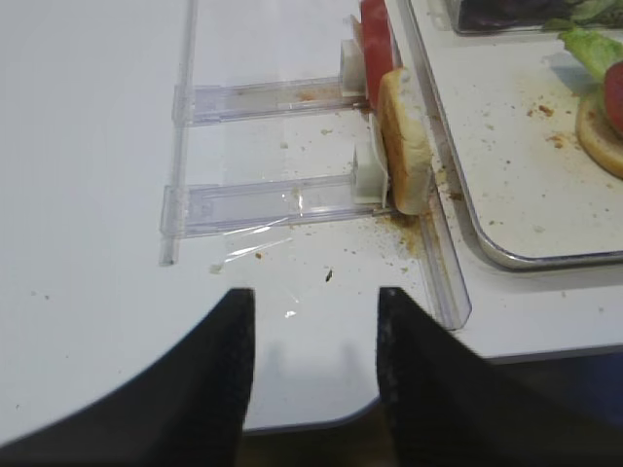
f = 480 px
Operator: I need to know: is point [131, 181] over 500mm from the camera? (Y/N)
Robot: N
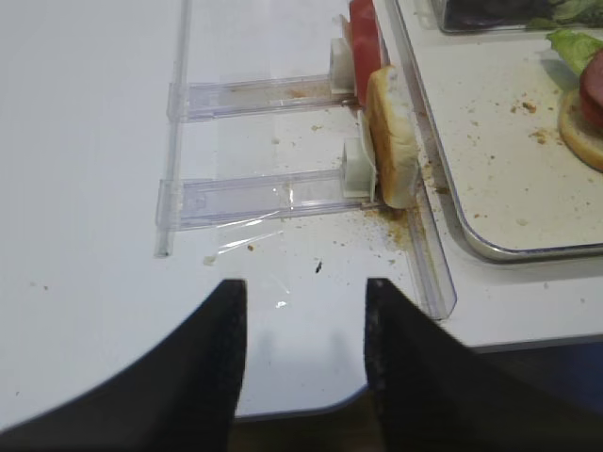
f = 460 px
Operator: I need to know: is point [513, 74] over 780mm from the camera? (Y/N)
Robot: N
